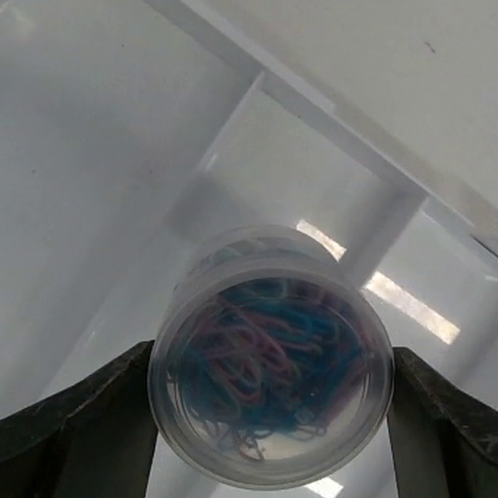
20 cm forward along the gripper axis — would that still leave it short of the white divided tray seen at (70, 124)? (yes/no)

No.

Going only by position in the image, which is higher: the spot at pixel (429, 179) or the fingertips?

The spot at pixel (429, 179).

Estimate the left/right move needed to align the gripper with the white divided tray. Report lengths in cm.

Left by 9.0 cm.

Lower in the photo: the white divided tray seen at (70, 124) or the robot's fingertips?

The robot's fingertips.

